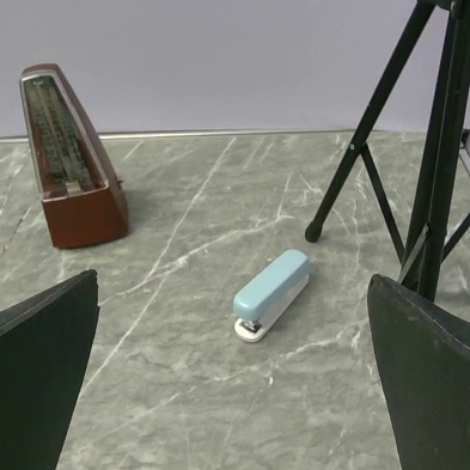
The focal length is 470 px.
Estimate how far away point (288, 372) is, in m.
0.43
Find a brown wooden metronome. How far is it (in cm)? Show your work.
Location: (78, 182)
Opposite edges: (49, 64), (94, 244)
Size in the image = √((94 - 49)² + (244 - 64)²) = 186 px
Physical size ≈ 21.0 cm
Depth = focal length × physical size / size in the image = 470 × 21.0 / 186 = 53.1 cm
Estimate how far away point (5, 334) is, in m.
0.10
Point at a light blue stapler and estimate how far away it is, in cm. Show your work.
Location: (261, 301)
Opposite edges: (235, 333), (302, 252)
Size in the image = √((302 - 235)² + (333 - 252)²) = 105 px
Physical size ≈ 10.6 cm
Depth = focal length × physical size / size in the image = 470 × 10.6 / 105 = 47.4 cm
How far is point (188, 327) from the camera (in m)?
0.48
